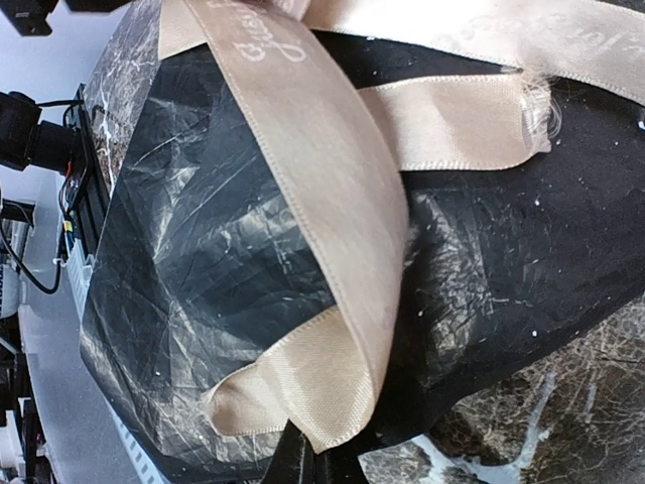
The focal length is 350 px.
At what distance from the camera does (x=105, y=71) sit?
40.0 cm

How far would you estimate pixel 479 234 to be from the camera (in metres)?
0.071

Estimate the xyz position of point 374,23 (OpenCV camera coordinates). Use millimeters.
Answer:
(17, -62, 84)

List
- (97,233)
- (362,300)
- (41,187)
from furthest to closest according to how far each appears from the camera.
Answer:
(41,187) > (97,233) > (362,300)

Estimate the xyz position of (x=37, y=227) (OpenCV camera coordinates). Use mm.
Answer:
(-516, -29, 503)

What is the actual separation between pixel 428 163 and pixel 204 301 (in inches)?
3.53

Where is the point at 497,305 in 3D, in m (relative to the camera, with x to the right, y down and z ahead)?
(0.041, 0.014, 0.068)

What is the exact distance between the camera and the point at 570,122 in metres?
0.061

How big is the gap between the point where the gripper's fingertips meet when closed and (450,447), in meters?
0.055

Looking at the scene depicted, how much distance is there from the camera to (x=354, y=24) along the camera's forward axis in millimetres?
86

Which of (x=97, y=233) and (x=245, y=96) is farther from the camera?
(x=97, y=233)

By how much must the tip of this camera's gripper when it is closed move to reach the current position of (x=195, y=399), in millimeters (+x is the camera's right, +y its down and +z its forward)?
(-48, 11, 29)

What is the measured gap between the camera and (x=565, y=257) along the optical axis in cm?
6.1

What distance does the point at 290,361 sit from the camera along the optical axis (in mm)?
72

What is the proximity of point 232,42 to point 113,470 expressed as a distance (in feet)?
1.184

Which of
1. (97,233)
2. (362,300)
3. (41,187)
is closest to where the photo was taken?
(362,300)

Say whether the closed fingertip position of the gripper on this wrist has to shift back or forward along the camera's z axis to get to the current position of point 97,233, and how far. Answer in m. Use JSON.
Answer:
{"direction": "forward", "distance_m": 0.208}

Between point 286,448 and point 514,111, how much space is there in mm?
94

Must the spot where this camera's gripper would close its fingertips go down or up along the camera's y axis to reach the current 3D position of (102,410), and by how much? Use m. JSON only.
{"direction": "down", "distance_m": 0.107}

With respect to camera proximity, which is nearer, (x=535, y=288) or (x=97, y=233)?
(x=535, y=288)

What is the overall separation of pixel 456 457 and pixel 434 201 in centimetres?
9.5

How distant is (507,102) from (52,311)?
52.6 centimetres

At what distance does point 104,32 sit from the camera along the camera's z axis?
0.446m

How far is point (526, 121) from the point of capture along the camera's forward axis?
66 mm

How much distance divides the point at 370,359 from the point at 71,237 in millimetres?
418

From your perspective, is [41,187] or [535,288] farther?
[41,187]

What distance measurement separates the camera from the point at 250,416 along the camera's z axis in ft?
0.341
